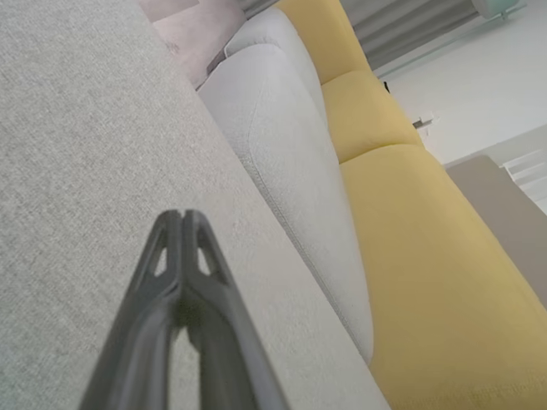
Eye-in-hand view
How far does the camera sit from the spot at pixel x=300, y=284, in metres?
Approx. 0.424 m.
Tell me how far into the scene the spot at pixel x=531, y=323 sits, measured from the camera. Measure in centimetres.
Approx. 89.3 cm.
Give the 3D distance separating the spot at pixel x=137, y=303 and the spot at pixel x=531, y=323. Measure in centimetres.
Approx. 98.9 cm.
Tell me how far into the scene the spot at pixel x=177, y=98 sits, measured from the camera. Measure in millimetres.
Approx. 334 mm.
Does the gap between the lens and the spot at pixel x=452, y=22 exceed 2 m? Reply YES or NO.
YES.
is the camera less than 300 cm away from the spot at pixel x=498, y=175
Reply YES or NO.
YES.
